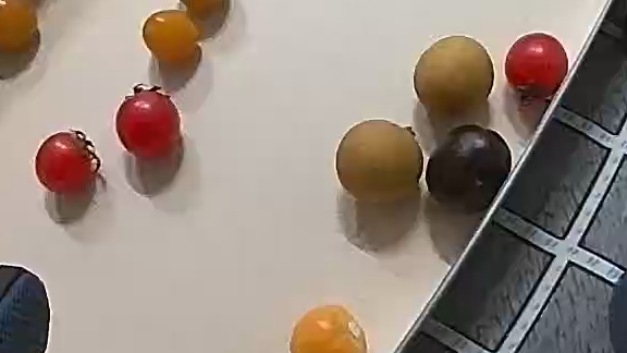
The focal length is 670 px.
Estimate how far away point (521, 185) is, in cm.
21.5
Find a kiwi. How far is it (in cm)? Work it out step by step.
Pixel: (376, 156)
Edges: (335, 161), (422, 161)
Span in pixels = 422 - 335 = 87 px
Actual span ~ 2.6 cm
Depth = focal length * actual span / span in pixels = 670 * 2.6 / 87 = 20.0 cm
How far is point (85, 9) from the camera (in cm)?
26.2
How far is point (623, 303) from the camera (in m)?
0.102
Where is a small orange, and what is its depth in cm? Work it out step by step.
Pixel: (328, 343)
Edges: (290, 342), (366, 342)
Span in pixels = 366 - 290 = 76 px
Actual span ~ 2.2 cm
Depth = focal length * actual span / span in pixels = 670 * 2.2 / 76 = 19.4 cm
